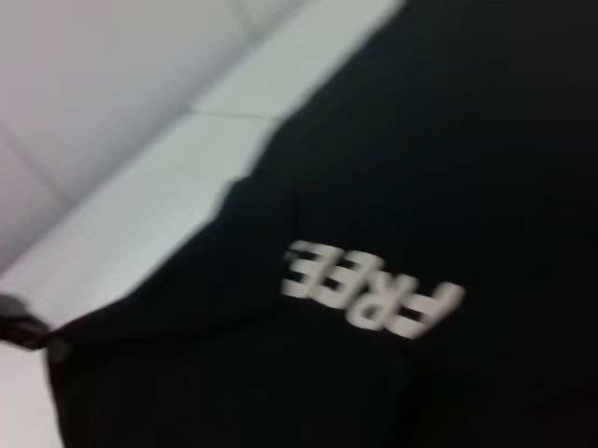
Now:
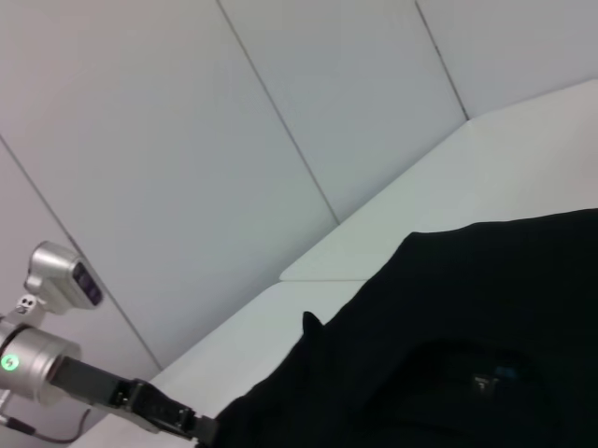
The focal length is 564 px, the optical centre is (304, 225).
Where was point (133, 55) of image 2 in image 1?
out of view
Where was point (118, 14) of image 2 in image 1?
out of view
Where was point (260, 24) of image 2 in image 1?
out of view
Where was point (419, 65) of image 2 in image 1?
out of view
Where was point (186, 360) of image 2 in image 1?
[92, 200]
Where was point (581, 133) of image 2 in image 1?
out of view
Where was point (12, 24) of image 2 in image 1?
out of view
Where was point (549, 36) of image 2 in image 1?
out of view
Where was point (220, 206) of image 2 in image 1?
[108, 27]
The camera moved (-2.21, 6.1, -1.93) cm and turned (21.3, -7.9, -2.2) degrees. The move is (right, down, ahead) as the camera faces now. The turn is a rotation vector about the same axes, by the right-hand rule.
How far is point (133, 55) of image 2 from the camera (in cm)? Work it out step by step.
Match in image 1: out of view, so can't triangulate
Depth: about 85.5 cm
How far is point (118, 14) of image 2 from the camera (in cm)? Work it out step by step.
Match in image 1: out of view, so can't triangulate
Depth: about 84.4 cm
